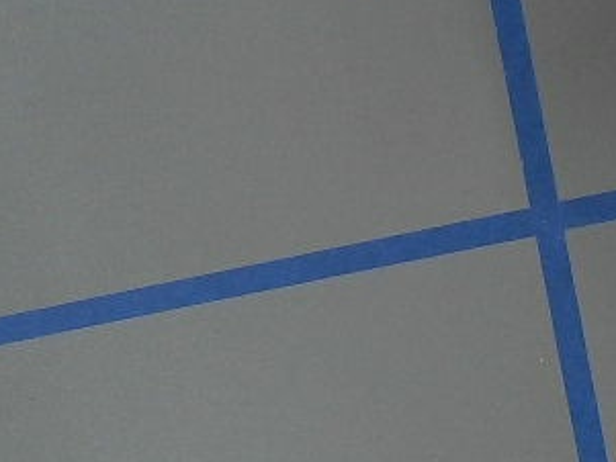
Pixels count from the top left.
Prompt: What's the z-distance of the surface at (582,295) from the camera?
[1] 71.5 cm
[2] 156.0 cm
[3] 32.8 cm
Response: 3

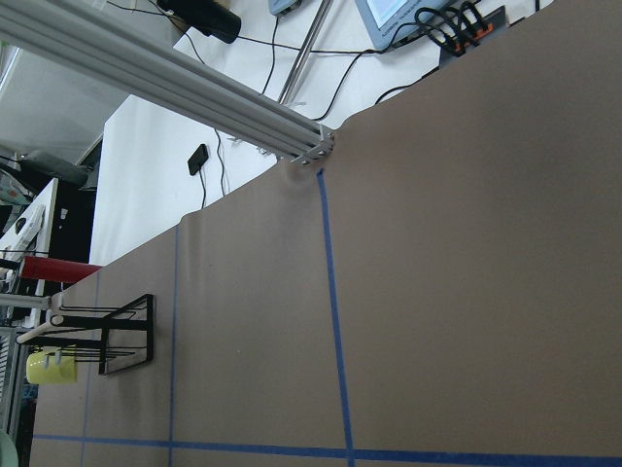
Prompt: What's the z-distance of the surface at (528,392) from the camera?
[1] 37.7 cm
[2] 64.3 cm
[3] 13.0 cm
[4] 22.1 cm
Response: 1

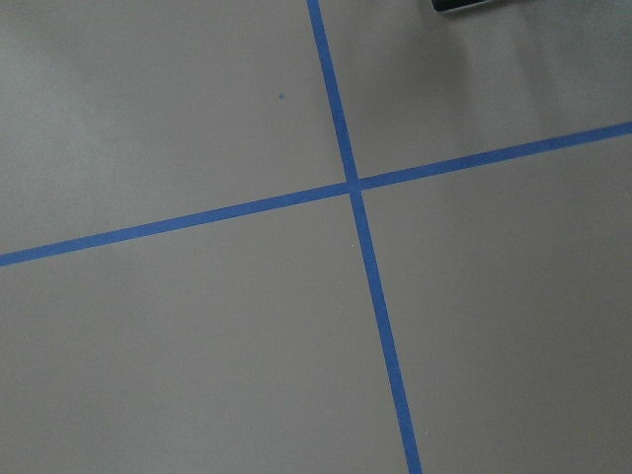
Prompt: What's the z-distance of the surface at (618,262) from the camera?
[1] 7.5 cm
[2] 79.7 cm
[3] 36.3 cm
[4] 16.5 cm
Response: 3

